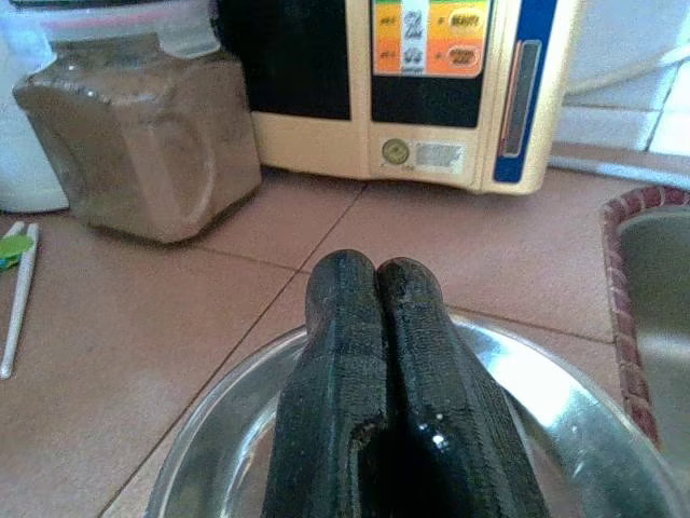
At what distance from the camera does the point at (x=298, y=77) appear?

Depth: 0.296 m.

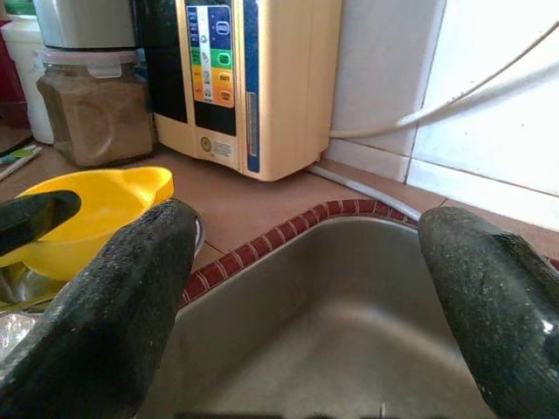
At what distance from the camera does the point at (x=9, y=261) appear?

Depth: 0.207 m.

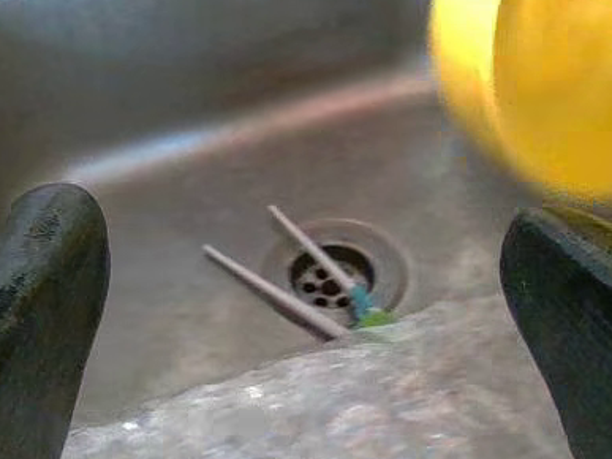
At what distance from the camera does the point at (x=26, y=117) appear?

Depth: 0.369 m.

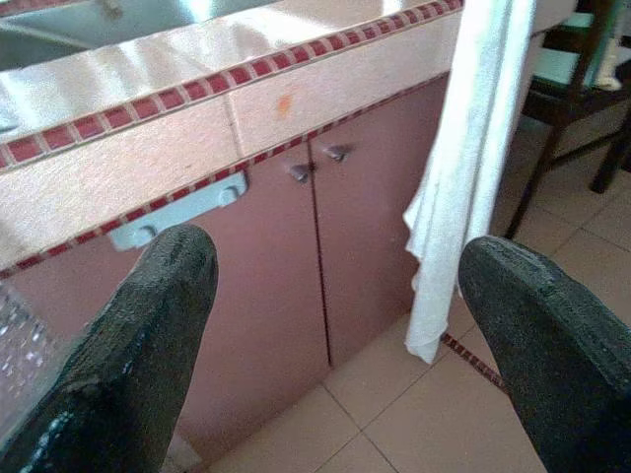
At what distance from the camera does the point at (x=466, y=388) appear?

Depth: 0.871 m.

